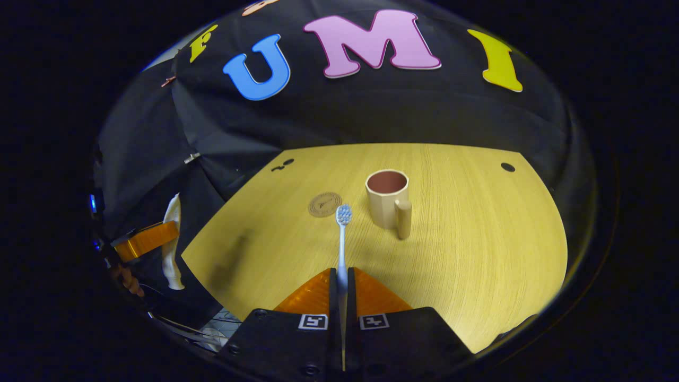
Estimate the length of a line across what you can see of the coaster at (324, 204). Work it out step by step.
Actual size ≈ 9.1 cm
Edge pixels: (308, 210), (342, 199)
Size in pixels = √((342 - 308)² + (210 - 199)²) = 36 px
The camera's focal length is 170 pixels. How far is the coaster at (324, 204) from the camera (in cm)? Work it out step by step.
Depth = focal length · actual size / size in pixels = 170 · 9.1 / 36 = 43.0 cm
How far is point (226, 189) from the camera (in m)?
0.885
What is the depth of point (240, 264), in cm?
32.6
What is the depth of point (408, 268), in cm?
23.8
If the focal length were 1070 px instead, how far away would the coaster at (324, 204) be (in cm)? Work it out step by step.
Depth = focal length · actual size / size in pixels = 1070 · 9.1 / 36 = 270.5 cm
